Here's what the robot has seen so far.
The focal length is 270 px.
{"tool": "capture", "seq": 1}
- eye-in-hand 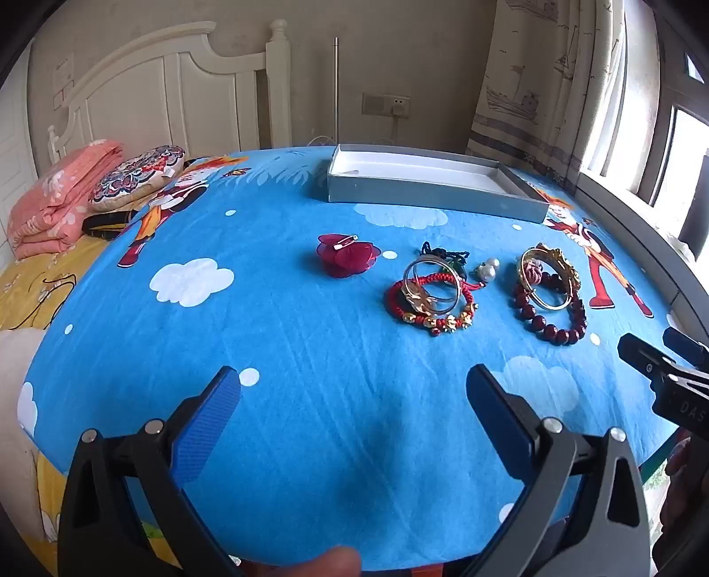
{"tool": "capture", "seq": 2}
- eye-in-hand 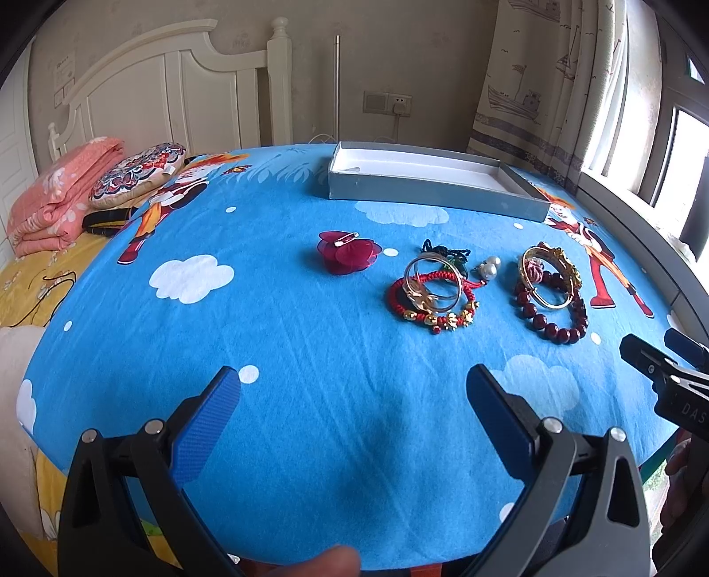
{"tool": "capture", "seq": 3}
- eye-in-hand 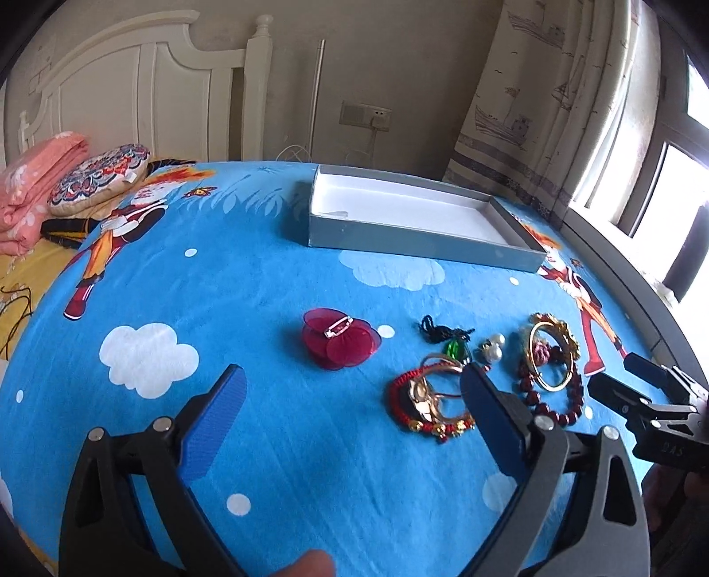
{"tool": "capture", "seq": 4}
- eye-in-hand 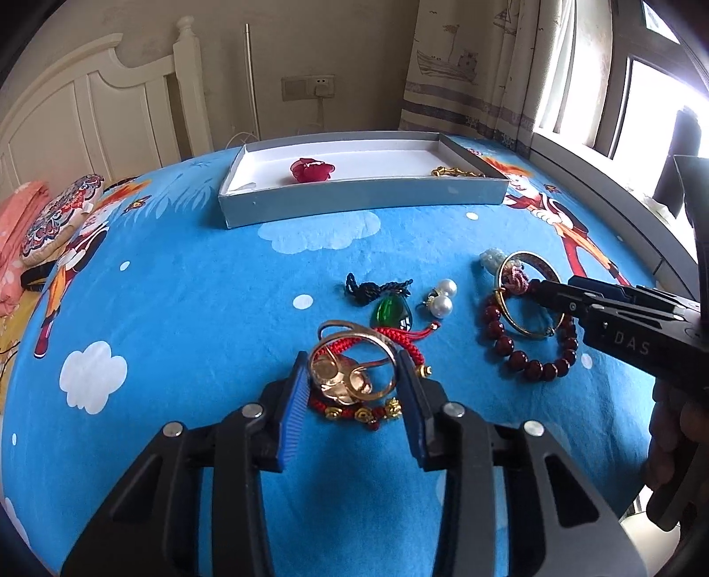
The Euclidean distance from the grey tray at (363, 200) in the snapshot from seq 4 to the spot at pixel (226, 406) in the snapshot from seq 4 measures 19.2 cm.
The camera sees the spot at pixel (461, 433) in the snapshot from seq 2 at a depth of 12.1 cm.
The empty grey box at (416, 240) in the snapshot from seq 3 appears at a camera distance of 25.5 cm.
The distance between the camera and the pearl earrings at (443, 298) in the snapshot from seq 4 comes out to 15.6 cm.
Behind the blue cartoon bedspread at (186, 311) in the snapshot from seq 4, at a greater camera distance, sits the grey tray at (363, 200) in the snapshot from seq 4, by 7.1 cm.
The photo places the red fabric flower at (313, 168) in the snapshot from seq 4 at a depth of 25.5 cm.
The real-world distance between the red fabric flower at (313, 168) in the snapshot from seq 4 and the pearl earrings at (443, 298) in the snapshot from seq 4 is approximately 18.7 cm.
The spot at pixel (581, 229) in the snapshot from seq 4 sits 24.9 cm from the camera.
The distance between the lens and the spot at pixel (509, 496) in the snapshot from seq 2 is 9.2 cm.
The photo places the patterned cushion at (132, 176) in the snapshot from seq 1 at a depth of 53.1 cm.
